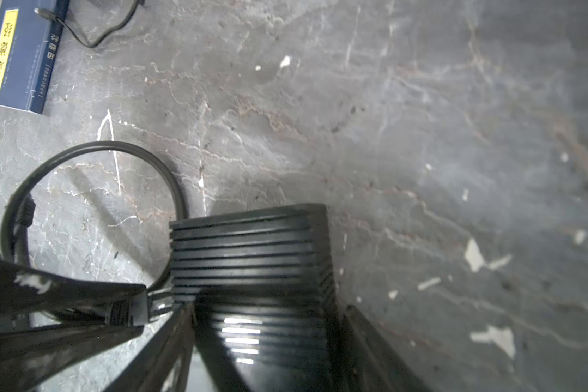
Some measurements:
To reach the dark blue book at (26,40), the hand has to go left.
Projected onto the approach axis, the distance from the fingertips to the dark blue book at (26,40) comes to 9 in.
